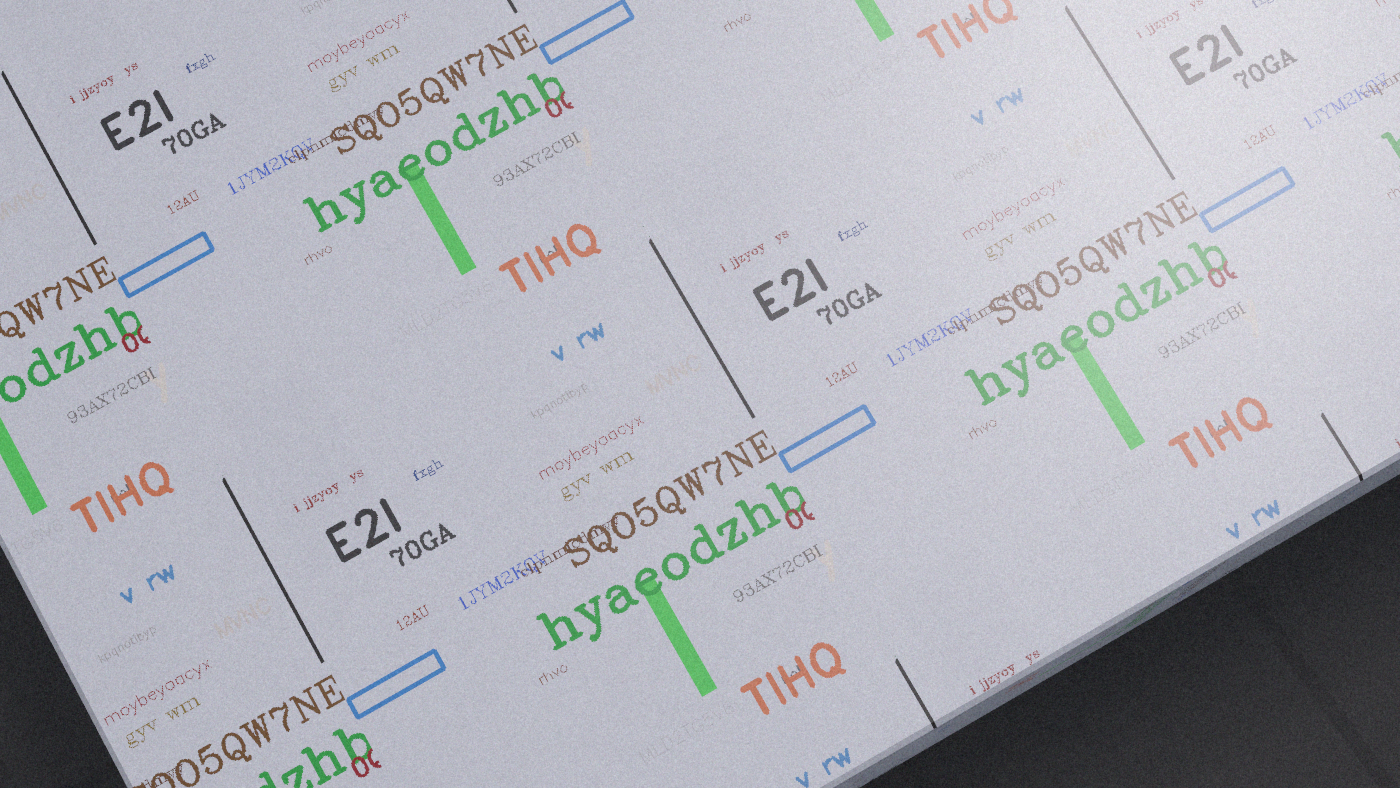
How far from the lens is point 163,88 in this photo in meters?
0.376

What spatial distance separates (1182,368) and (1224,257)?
0.016m

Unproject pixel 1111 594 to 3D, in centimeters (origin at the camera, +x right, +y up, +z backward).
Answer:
(5.3, -2.6, -36.0)

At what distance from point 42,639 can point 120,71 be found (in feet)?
0.310

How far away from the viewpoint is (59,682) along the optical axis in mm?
419

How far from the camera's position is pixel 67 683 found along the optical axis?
419 millimetres

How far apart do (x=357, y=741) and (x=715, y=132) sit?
0.094 metres

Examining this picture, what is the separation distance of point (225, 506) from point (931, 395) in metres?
0.094

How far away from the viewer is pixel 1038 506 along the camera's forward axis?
362mm

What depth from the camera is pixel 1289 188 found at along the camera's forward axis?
369 millimetres

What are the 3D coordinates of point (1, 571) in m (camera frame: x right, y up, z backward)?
(-0.106, -0.027, -0.423)

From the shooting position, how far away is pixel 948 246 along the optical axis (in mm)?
369

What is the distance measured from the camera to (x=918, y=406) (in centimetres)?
36.5

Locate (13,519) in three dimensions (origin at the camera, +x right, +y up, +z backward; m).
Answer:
(-0.090, -0.017, -0.365)

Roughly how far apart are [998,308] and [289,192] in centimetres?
9.6

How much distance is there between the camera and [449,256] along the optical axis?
370 mm

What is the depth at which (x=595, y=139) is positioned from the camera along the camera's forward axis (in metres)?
0.373
